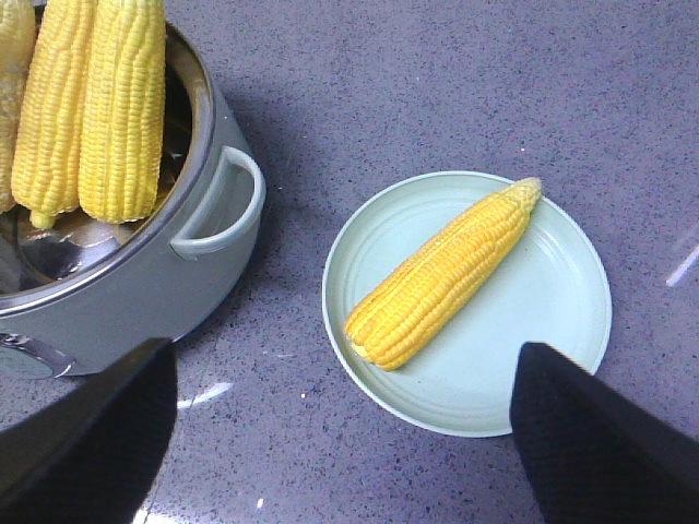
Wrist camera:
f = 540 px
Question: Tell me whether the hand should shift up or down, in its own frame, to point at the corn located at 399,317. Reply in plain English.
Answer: In the gripper's own frame, the vertical direction toward the corn located at 399,317 is down.

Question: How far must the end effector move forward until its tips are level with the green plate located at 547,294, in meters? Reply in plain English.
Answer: Measured along the approach axis, the fingertips are short of the green plate located at 547,294 by 0.248 meters.

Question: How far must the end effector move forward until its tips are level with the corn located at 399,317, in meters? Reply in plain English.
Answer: Measured along the approach axis, the fingertips are short of the corn located at 399,317 by 0.210 meters.

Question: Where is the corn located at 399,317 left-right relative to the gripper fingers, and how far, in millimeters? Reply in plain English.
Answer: The side-to-side move that centers the gripper on the corn located at 399,317 is 34 millimeters to the right.

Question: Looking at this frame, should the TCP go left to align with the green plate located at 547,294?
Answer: No.

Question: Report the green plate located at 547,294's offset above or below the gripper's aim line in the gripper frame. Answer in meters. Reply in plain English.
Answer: The up/down offset of the green plate located at 547,294 from the tool axis, in the gripper's own frame, is 0.101 meters down.

